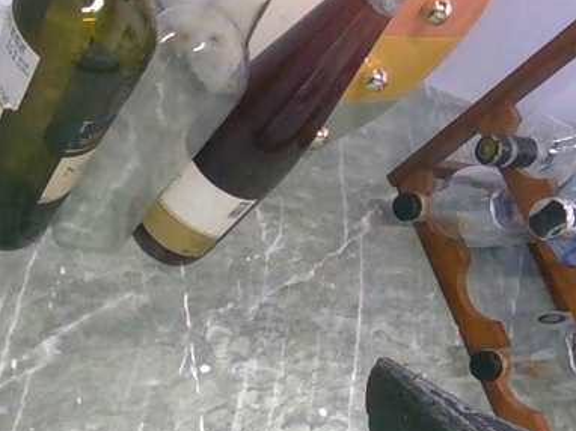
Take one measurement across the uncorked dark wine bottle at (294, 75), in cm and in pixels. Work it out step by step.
Actual size: about 5.4 cm
Opposite edges: (262, 52), (334, 104)
Size in pixels = sqrt((334 - 262)^2 + (104 - 52)^2) = 89 px
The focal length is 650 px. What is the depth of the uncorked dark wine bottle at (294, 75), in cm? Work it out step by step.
Depth = focal length * actual size / size in pixels = 650 * 5.4 / 89 = 39.4 cm
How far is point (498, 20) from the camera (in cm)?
83.7
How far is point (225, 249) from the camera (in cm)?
56.7
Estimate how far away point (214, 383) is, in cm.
49.6
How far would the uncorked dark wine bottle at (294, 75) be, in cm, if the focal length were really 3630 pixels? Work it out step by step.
Depth = focal length * actual size / size in pixels = 3630 * 5.4 / 89 = 220.2 cm
